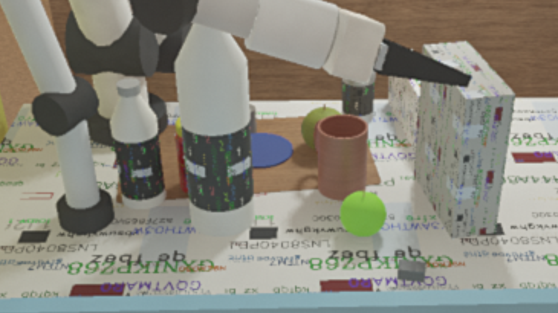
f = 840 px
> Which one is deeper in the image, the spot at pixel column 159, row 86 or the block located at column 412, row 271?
spot at pixel column 159, row 86
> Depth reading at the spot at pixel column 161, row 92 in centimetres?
178.3
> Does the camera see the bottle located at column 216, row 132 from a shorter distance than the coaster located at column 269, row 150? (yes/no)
Yes
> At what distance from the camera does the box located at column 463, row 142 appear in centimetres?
103.4
